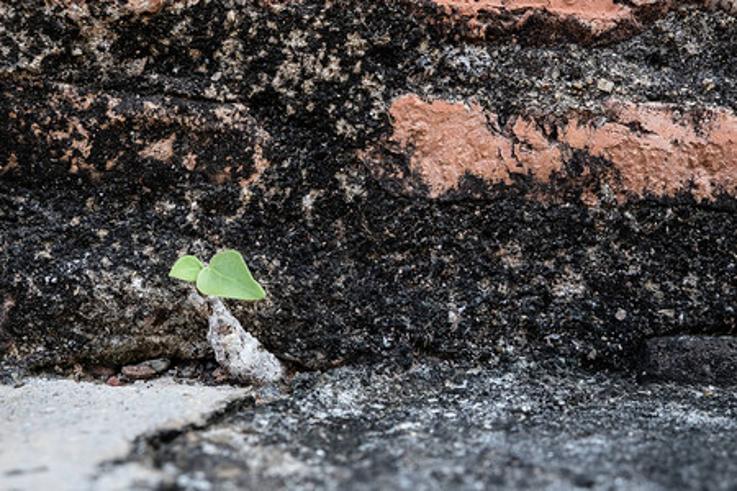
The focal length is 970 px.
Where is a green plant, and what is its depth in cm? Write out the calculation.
Location: (220, 275)
Endpoints: (174, 264), (262, 288)
Size in the image = sqrt((262 - 174)^2 + (288 - 264)^2) = 91 px
True size ≈ 4.0 cm
Distance = focal length * true size / size in the image = 970 * 4.0 / 91 = 42.6 cm
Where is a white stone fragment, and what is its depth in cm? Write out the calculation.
Location: (239, 347)
Endpoints: (208, 298), (271, 382)
Size in the image = sqrt((271 - 208)^2 + (382 - 298)^2) = 105 px
True size ≈ 4.7 cm
Distance = focal length * true size / size in the image = 970 * 4.7 / 105 = 43.4 cm
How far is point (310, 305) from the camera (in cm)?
43.9
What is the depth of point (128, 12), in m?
0.42
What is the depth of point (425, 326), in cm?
44.0
